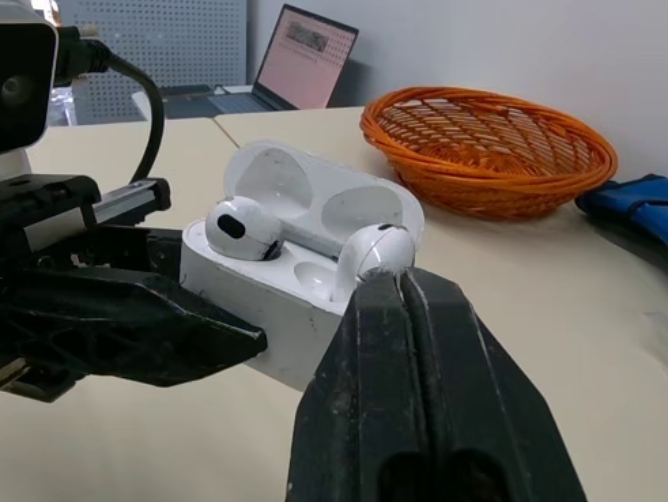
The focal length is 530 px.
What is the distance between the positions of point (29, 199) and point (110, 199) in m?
0.04

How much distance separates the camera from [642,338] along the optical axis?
43.5 cm

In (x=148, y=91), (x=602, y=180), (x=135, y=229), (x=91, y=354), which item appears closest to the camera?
(x=91, y=354)

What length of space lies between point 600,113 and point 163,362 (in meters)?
0.67

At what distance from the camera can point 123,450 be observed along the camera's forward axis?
11.79 inches

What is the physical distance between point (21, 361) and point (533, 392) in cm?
13.7

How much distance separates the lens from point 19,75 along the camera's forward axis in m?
0.14

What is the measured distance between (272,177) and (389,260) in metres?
0.05

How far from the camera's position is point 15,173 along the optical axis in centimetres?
16.8

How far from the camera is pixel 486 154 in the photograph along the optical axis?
683mm

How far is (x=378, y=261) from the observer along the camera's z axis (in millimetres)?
110

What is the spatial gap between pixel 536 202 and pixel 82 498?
1.497ft

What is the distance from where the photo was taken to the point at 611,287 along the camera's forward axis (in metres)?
0.49

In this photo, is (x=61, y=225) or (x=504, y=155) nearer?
(x=61, y=225)

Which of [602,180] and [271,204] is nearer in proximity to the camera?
[271,204]

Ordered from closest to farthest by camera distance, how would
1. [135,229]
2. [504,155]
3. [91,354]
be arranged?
[91,354]
[135,229]
[504,155]

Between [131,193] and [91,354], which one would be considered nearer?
[91,354]

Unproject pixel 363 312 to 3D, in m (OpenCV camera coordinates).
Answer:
(0.004, 0.008, 0.074)

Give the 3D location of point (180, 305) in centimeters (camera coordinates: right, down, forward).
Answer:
(-3.7, 1.3, 13.2)

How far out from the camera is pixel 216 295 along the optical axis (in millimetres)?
138

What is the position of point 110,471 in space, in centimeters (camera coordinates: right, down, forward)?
(-11.8, 11.7, 28.9)

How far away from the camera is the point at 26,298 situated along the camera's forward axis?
0.456ft

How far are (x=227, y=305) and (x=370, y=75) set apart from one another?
97.0 centimetres
